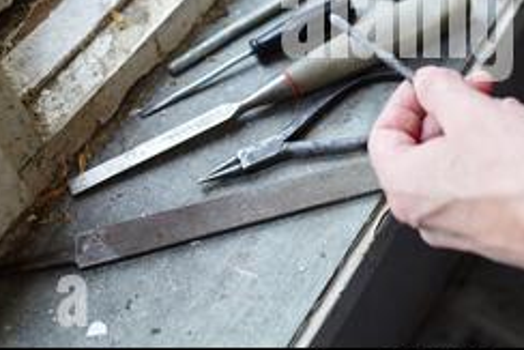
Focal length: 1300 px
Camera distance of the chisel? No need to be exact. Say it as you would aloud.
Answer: Seventy-seven centimetres
